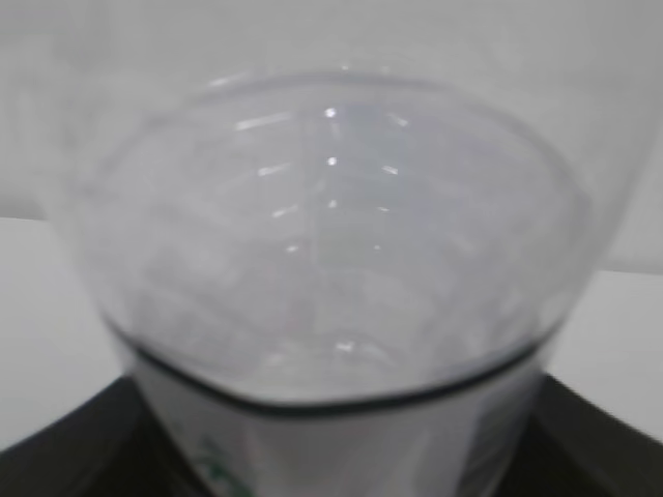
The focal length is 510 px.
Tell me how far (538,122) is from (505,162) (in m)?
0.036

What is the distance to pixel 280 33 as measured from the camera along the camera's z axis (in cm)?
31.5

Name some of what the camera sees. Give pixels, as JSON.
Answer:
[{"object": "clear bottle", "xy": [332, 238]}]

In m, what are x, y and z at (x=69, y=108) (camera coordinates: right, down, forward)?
(-0.185, -0.085, 0.359)

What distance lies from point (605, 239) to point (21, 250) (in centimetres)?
42.6

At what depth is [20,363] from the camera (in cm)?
28.8

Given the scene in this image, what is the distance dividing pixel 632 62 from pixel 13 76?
0.398 meters

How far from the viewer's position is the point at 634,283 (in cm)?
38.0

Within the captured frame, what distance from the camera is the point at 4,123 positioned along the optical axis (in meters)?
0.367

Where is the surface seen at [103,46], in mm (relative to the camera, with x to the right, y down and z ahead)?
(-148, -118, 328)

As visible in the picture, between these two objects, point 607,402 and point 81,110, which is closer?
point 607,402

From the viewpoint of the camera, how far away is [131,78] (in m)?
0.343

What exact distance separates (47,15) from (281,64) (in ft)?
0.478

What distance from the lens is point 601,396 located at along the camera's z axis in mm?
292

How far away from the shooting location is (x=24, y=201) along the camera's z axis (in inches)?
15.92

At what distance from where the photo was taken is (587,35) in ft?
0.999
